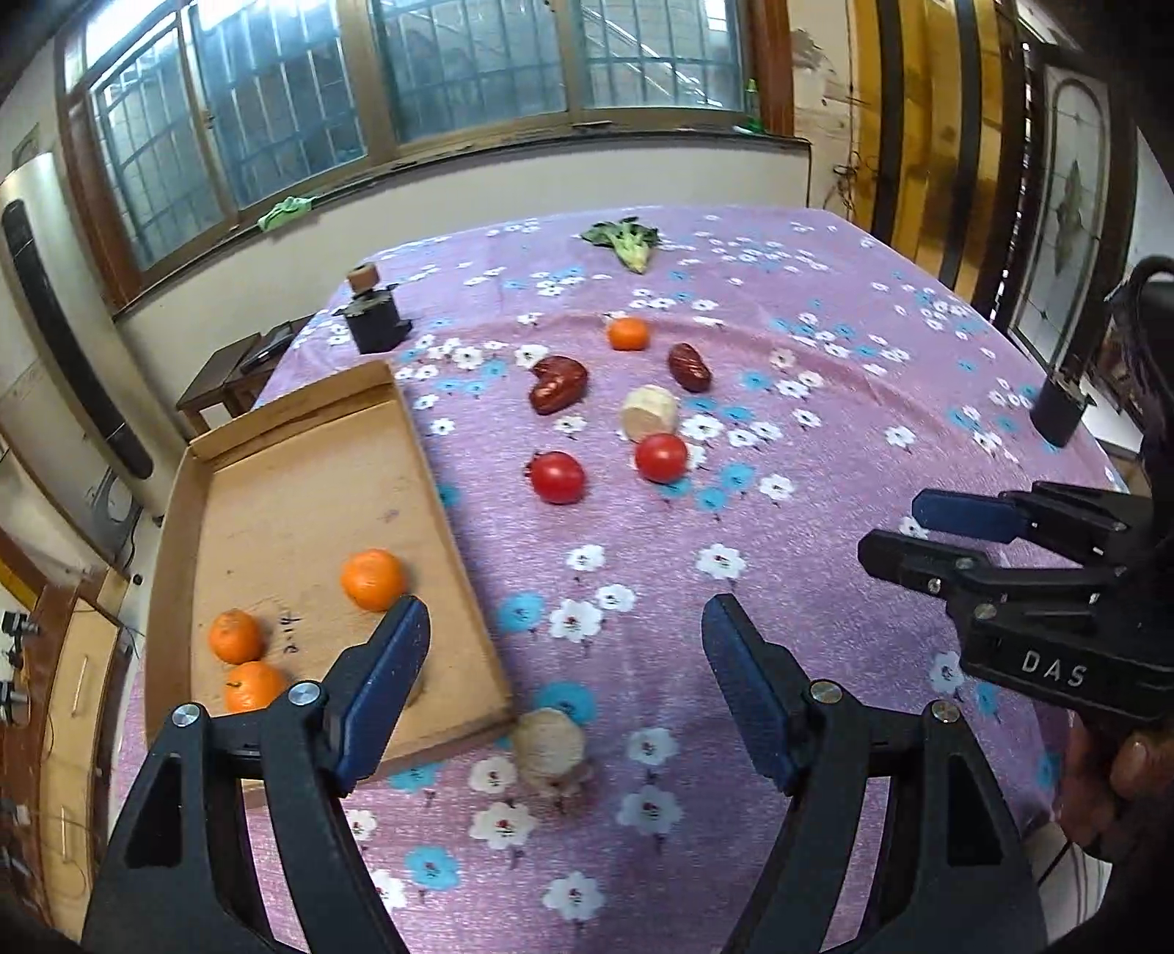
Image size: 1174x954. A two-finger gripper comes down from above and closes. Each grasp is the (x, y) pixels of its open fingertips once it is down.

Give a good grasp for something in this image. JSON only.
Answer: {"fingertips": [[497, 498], [615, 476]]}

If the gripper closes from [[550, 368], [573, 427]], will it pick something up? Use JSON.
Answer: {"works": false, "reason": "blocked"}

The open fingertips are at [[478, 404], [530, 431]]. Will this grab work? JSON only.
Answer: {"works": false, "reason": "misses"}

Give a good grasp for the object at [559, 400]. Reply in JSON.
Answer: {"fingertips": [[513, 399], [606, 384]]}

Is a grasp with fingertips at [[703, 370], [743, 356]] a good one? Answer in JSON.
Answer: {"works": false, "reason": "finger_hits_object"}

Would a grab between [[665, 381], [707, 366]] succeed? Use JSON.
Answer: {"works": true}

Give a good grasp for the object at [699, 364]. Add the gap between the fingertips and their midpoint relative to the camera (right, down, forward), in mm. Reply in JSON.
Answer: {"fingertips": [[652, 388], [718, 361]], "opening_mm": 67, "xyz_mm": [94, -83, 332]}

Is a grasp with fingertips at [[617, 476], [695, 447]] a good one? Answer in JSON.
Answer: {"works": true}

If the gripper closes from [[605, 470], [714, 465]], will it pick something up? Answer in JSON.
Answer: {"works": true}

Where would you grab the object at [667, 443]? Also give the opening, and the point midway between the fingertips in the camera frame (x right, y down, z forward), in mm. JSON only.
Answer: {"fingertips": [[627, 489], [694, 445]], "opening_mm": 56, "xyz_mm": [59, -9, 271]}

